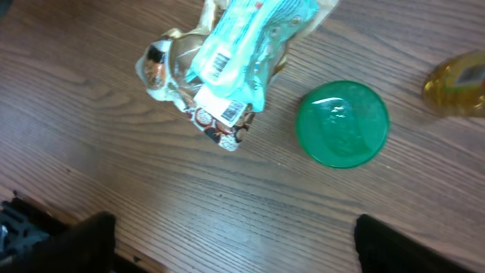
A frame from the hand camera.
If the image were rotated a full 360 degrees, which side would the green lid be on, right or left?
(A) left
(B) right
(B) right
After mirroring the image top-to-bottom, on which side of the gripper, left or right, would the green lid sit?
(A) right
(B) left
(A) right
